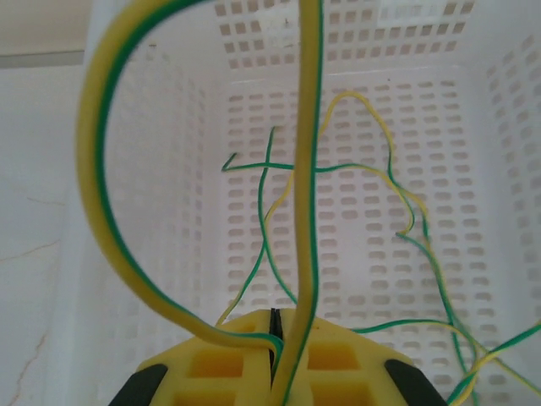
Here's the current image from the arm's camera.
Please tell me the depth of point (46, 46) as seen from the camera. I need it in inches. The camera is 11.6 in from point (46, 46).
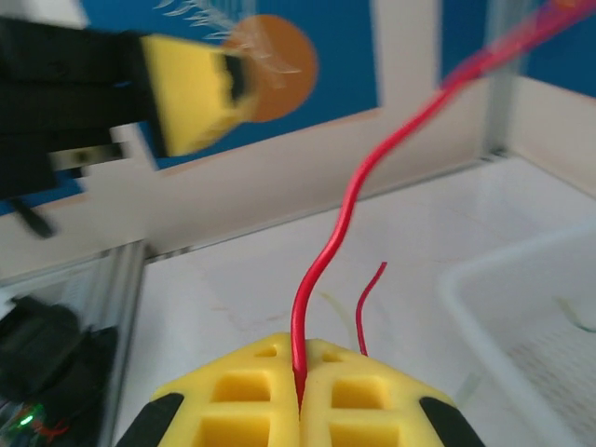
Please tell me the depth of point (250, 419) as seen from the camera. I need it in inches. The camera is 2.3 in from point (250, 419).
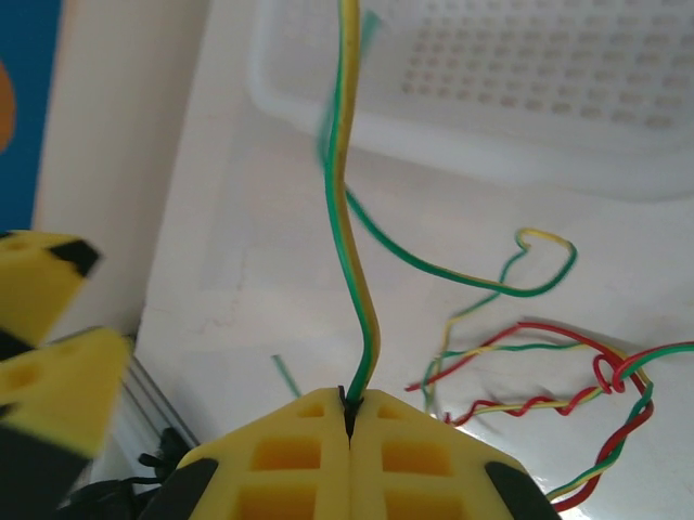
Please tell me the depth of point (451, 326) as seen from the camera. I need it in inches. The camera is 11.1 in from point (451, 326).
